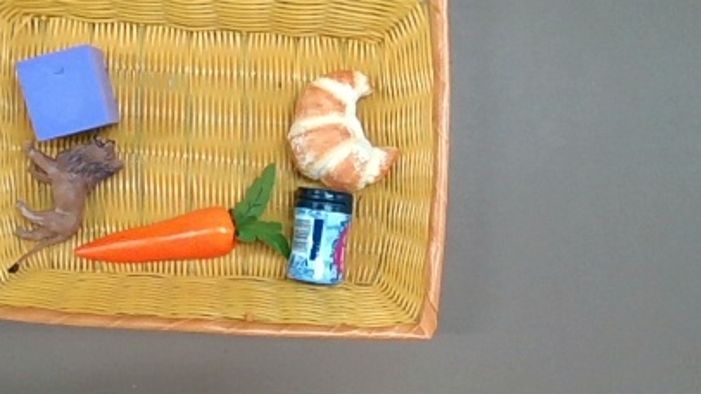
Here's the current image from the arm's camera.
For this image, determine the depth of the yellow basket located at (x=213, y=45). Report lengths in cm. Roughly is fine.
Roughly 58 cm.

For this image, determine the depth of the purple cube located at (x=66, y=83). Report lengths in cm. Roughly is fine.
Roughly 52 cm.

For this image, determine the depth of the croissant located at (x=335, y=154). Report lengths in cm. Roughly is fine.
Roughly 55 cm.

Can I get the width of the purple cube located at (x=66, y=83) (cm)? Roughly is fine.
Probably around 7 cm.

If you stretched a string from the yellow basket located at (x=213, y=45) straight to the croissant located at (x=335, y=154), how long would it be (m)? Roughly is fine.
0.15 m or so.

